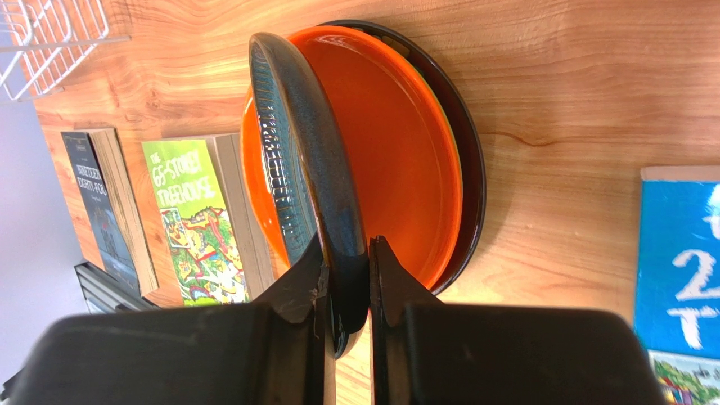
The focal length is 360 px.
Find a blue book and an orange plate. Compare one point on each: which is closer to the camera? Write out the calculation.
Blue book: at (118, 265), depth ~ 49.1 cm
Orange plate: at (396, 131), depth ~ 15.9 cm
Compare the depths: 15.9 < 49.1
Answer: orange plate
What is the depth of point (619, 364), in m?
0.03
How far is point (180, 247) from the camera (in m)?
0.34
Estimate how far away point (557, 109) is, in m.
0.15
